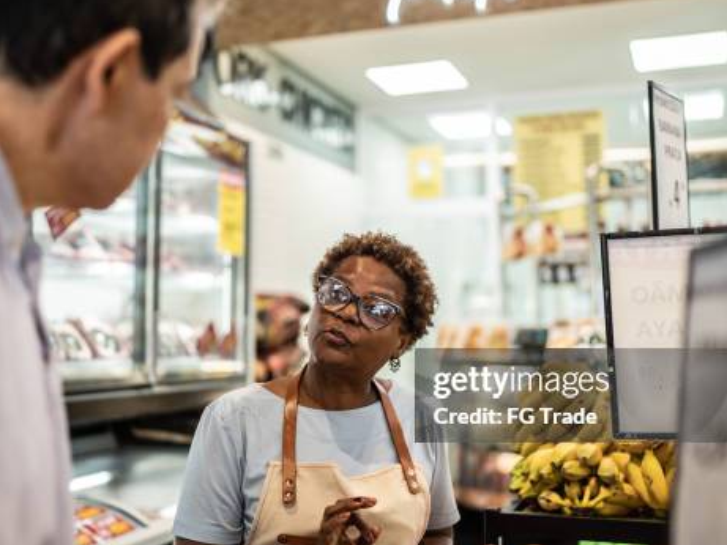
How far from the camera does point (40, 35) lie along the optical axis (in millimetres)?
974

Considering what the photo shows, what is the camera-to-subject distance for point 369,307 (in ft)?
7.35

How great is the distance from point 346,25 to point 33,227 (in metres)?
1.54

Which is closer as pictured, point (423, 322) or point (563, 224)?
point (423, 322)

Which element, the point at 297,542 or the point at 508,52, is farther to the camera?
the point at 508,52

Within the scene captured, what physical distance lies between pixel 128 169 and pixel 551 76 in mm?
7077

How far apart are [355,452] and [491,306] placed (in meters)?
6.14

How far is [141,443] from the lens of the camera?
446 centimetres

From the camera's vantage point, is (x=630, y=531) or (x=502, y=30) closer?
(x=630, y=531)

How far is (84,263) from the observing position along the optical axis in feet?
13.3

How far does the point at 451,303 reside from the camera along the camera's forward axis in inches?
339

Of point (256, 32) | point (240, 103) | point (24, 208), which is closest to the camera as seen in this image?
point (24, 208)

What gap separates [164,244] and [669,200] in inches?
120

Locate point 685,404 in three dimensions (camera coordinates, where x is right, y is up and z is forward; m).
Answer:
(0.38, -0.16, 1.06)

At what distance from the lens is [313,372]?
2.25m

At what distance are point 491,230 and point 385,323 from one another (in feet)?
20.4

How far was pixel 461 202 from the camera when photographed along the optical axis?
8.55 m

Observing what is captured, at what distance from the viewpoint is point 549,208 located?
765cm

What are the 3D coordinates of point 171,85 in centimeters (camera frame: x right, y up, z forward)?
(-24, 23, 109)

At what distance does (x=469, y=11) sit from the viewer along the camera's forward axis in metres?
2.51

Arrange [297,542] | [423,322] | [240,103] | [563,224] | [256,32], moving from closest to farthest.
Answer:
[297,542] → [423,322] → [256,32] → [240,103] → [563,224]

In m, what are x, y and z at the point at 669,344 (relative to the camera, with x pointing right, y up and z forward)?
(0.67, -0.16, 1.97)

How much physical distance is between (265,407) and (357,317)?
1.04 ft
